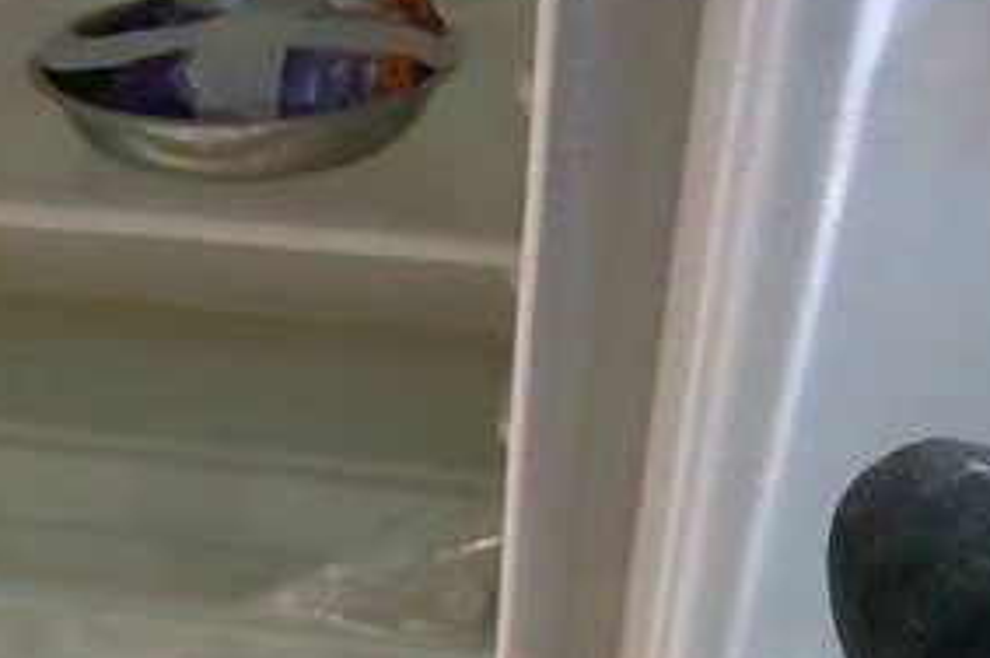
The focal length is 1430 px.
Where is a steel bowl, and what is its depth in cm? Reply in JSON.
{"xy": [236, 78], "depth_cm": 49.9}
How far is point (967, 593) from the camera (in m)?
0.08
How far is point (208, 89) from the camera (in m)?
0.49
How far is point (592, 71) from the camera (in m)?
0.26
